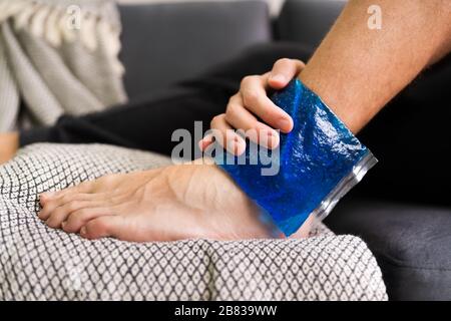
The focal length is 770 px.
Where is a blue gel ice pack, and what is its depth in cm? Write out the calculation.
Position in the image: (301, 162)
Edge pixels: (263, 210), (337, 117)
Size in pixels = sqrt((337 - 263)^2 + (210 - 117)^2) = 119 px
Real size: about 10.5 cm
Depth = focal length * real size / size in pixels = 770 * 10.5 / 119 = 67.9 cm
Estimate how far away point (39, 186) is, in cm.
74.5
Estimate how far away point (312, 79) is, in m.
0.711
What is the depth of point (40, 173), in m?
0.754
